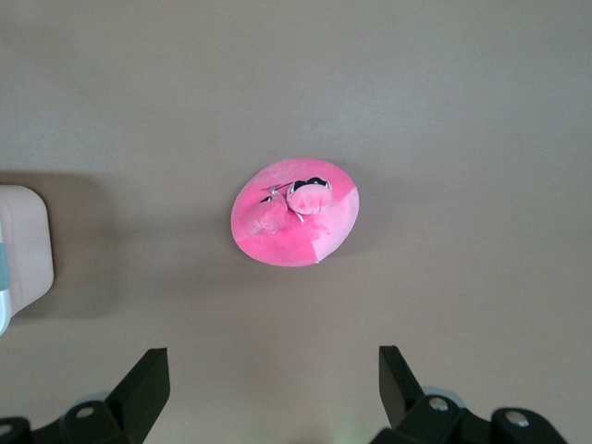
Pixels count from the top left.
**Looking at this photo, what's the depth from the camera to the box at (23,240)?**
Approximately 518 millimeters

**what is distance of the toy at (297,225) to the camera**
Approximately 447 millimeters

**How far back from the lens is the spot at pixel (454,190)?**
Approximately 587 millimeters

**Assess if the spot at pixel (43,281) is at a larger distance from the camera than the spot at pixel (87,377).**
No

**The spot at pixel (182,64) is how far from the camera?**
Approximately 558 millimeters

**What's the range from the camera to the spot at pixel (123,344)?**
Approximately 647 millimeters

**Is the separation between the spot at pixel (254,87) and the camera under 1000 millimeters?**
Yes

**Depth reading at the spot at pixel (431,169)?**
Approximately 582 millimeters

